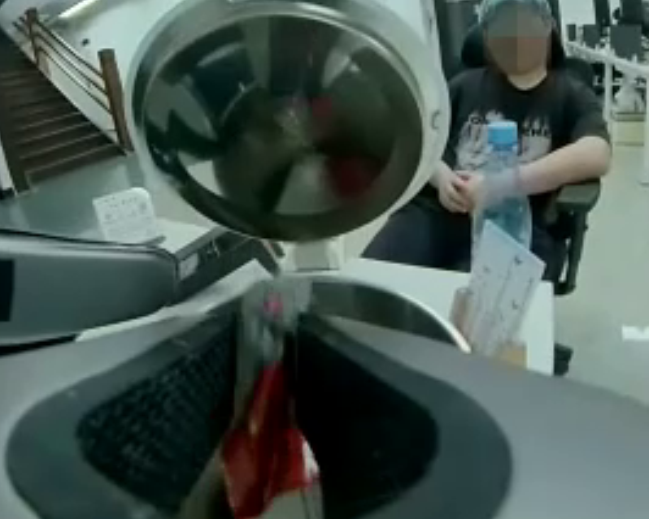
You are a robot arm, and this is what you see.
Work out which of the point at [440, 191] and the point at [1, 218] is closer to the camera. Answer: Looks like the point at [440, 191].
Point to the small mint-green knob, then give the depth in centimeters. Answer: I can't spot any small mint-green knob.
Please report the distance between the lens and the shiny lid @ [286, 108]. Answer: Maybe 12.2 cm.
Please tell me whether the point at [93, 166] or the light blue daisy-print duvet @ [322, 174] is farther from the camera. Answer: I'd need a view that shows the light blue daisy-print duvet, and this one doesn't.
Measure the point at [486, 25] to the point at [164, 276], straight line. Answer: My estimate is 112.9 cm.
